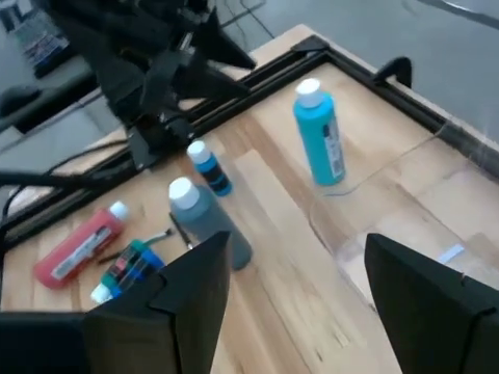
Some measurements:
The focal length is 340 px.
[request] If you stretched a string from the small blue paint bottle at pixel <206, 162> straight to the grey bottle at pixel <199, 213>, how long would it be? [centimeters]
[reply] approx. 14.9cm
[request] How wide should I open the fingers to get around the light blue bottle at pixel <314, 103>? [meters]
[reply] approx. 0.048m
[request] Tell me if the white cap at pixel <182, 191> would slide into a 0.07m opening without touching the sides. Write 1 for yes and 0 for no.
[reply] 1
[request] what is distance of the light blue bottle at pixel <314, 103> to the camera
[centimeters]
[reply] approx. 39.5cm
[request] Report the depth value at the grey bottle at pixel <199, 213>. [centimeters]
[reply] approx. 36.0cm
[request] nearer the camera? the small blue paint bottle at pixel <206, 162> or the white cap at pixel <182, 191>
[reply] the white cap
